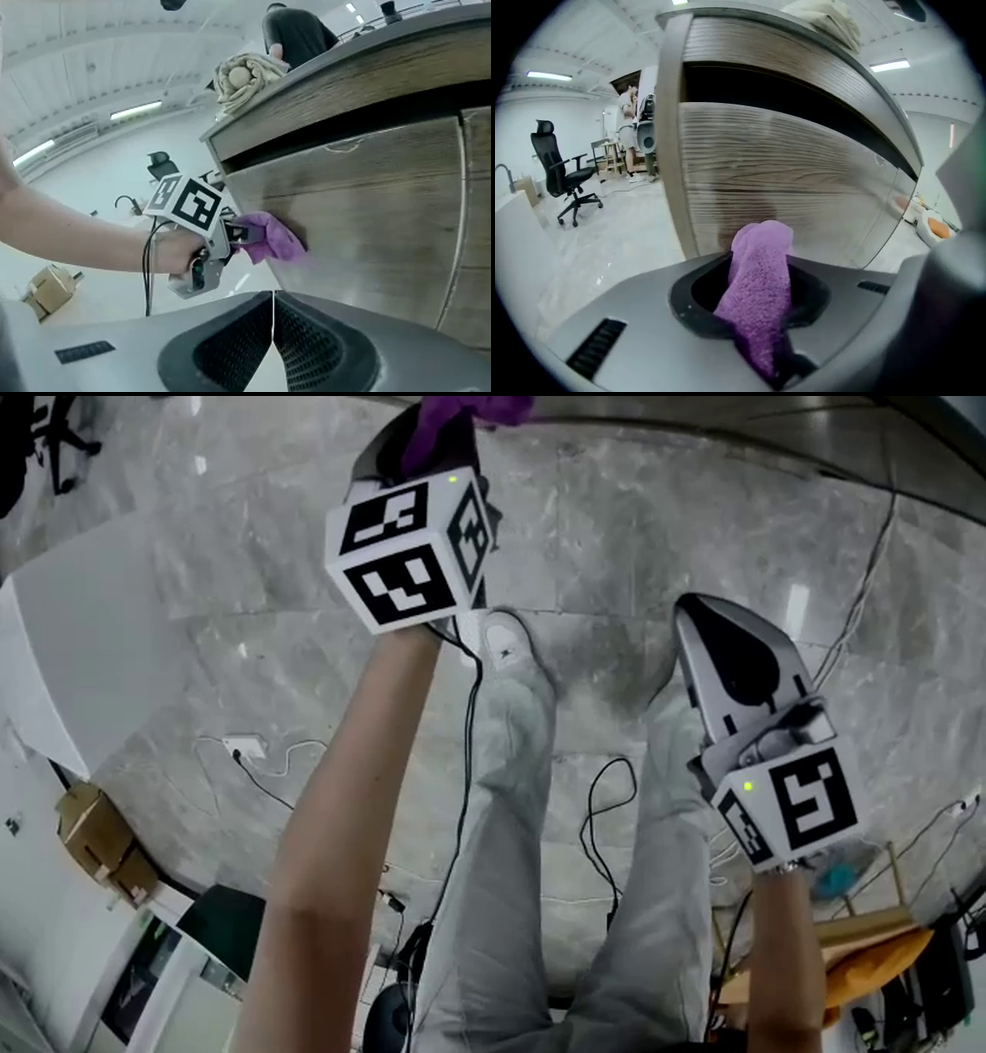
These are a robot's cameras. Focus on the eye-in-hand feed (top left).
farther-by the cloth at pixel x=271, y=236 vs the cabinet at pixel x=426, y=220	17.3 centimeters.
the spot at pixel x=168, y=74 depth beyond the spot at pixel x=316, y=104	312.6 centimeters.
estimated depth of the spot at pixel x=276, y=203	30.8 centimeters.
closer to viewer the spot at pixel x=376, y=154 vs the spot at pixel x=338, y=251	The spot at pixel x=376, y=154.
the spot at pixel x=318, y=192 range from camera	23.8 centimeters.
